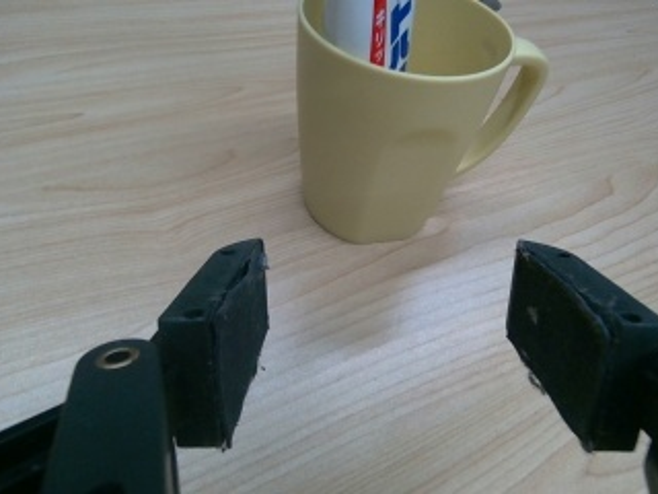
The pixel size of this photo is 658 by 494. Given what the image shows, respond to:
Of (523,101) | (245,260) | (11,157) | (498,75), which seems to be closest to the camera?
(245,260)

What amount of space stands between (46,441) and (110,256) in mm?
160

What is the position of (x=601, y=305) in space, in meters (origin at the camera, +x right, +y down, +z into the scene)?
(0.044, 0.010, 0.071)

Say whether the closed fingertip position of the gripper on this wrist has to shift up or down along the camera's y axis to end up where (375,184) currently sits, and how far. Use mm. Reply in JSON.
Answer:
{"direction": "up", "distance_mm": 34}

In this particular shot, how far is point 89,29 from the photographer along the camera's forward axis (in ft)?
1.058

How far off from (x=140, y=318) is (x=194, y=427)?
0.431 ft

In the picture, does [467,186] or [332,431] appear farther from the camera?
[467,186]

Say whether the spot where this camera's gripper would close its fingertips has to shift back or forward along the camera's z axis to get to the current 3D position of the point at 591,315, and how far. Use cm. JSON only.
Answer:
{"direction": "back", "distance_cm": 4.1}

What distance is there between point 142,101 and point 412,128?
193mm

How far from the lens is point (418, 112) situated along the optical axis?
0.158 m

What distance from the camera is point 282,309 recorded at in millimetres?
203

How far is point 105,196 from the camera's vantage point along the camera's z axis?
0.757ft

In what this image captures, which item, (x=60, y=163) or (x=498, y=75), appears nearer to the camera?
(x=498, y=75)

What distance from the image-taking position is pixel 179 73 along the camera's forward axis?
0.305 metres

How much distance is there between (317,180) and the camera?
0.211m

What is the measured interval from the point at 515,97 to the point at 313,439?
0.590 feet

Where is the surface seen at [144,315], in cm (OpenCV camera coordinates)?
(-7.9, 3.0, 19.3)

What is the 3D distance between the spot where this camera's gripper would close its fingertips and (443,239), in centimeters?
13.8

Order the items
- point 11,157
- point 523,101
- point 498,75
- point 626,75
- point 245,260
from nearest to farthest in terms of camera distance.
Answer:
point 245,260, point 498,75, point 523,101, point 11,157, point 626,75

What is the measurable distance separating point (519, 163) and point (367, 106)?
171 mm

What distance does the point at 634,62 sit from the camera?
404 millimetres

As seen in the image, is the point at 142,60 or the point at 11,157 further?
the point at 142,60

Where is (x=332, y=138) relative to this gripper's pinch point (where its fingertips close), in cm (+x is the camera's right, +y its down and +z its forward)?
(-1.3, -5.1, 7.0)

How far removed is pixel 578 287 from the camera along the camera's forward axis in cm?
7.7

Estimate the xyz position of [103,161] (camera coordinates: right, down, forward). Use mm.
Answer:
(-123, -47, 246)

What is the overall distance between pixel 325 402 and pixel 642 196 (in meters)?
0.251

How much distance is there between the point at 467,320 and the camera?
21.1cm
